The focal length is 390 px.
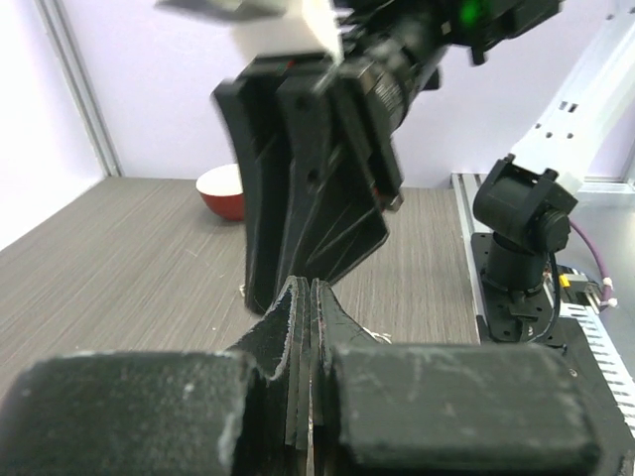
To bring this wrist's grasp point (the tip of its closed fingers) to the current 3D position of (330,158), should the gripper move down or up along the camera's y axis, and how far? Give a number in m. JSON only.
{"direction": "up", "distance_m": 0.055}

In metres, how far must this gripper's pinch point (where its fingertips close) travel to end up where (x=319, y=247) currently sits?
0.052

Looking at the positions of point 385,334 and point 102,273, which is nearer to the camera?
point 385,334

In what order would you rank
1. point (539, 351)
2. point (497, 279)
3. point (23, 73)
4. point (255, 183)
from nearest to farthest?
point (539, 351) < point (255, 183) < point (497, 279) < point (23, 73)

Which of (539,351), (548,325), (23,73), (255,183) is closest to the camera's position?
(539,351)

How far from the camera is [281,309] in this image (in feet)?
0.358

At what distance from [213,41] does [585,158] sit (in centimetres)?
59.4

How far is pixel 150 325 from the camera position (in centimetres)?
45.2

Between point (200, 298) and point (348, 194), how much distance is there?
0.340m

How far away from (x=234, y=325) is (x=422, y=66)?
33.5cm

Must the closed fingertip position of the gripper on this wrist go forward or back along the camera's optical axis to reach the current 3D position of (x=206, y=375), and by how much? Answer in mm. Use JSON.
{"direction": "back", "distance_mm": 117}

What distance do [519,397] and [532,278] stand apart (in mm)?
453

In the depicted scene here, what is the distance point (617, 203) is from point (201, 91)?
73.5 cm

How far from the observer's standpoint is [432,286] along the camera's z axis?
47.9cm

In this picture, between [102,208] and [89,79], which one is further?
[89,79]

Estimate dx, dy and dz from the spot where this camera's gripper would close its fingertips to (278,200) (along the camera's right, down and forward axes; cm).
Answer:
(-1.8, -3.9, 5.7)

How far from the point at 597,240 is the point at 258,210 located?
1.751 feet

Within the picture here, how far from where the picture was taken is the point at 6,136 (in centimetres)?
63.5

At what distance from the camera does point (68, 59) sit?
72.5cm

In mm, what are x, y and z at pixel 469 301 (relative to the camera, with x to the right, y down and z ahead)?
(177, 72, 453)

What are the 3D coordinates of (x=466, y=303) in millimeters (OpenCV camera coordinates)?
(173, 74, 452)

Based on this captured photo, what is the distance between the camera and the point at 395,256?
53.4cm

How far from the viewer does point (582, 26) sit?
0.566m

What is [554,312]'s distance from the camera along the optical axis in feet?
1.289

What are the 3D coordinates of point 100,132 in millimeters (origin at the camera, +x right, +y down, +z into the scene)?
(-455, -225, 807)

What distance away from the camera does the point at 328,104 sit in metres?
0.160
